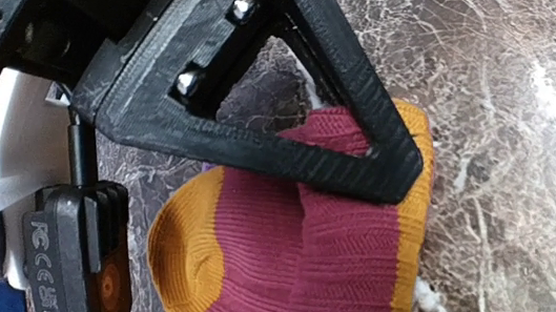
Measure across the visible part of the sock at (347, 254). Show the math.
True size ≈ 3.3 cm
Endpoints: (303, 250), (418, 261)
Size in the image = √((418 − 303)² + (261 − 250)²) = 116 px
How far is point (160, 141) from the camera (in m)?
0.075
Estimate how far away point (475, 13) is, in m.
0.117
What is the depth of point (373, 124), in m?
0.090
